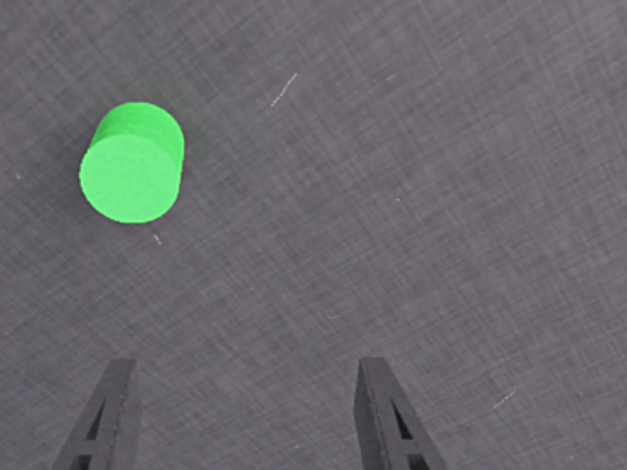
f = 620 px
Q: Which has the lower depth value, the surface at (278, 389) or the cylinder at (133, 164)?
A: the cylinder at (133, 164)
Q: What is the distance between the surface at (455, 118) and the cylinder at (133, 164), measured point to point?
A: 0.10 m
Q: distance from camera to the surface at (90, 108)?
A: 0.19 m
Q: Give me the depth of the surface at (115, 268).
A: 0.22 m
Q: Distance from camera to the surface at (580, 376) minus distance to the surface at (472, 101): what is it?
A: 0.07 m
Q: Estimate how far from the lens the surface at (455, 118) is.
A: 0.21 m
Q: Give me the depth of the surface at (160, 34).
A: 0.18 m
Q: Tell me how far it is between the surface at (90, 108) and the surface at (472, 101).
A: 0.12 m
